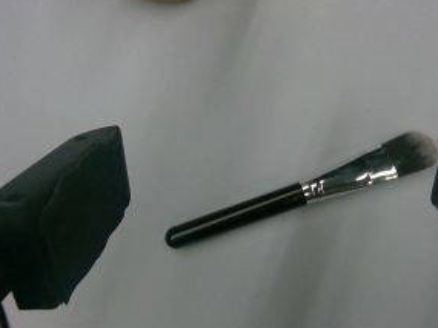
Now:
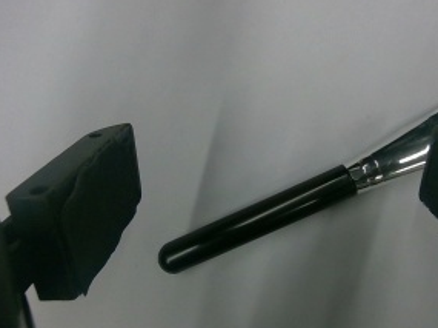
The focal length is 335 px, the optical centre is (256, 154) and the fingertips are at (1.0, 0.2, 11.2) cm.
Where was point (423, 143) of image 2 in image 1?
[357, 173]
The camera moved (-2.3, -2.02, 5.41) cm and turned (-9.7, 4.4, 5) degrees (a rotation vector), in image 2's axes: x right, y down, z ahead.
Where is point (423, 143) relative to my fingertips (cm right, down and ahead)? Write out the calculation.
Match in image 1: (357, 173)
Lens distortion: small
With the camera's turn undone = (357, 173) rotated by (9.7, -4.4, -5) degrees = (329, 109)
Parallax in x = 329 - 423 = -94 px
Pixels from centre = 329 - 256 = 73 px
Depth = (focal length * move right - pixels from centre * move ahead) / parallax = (335 * (-2.3) - 73 * 5.41) / (-94) = (-770.5 - 394.93) / (-94) = -1165.43 / (-94) = 12.4 cm
Right of the camera = (x - centre x) * depth / focal length = (423 - 256) * 12.4 / 335 = 6.2 cm
Down from the camera = (y - centre y) * depth / focal length = (143 - 154) * 12.4 / 335 = -0.4 cm
From the fingertips = (right, down, depth) - fingertips = (6.2, -0.4, 12.4) - (1.0, 0.2, 11.2) = (5.2, -0.6, 1.2) cm
Would closing now pinch that exact spot? no
